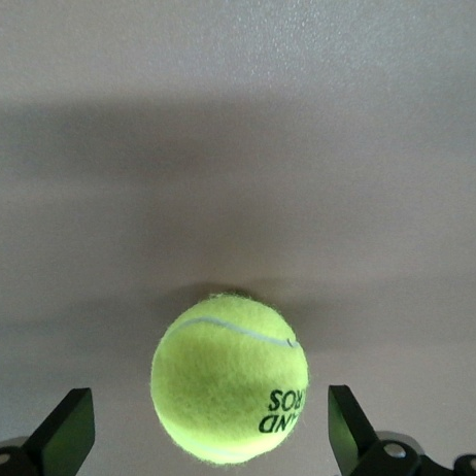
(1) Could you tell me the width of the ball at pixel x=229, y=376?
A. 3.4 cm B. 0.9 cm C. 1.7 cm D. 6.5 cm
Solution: D. 6.5 cm
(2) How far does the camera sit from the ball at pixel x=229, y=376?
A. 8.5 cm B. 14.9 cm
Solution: B. 14.9 cm
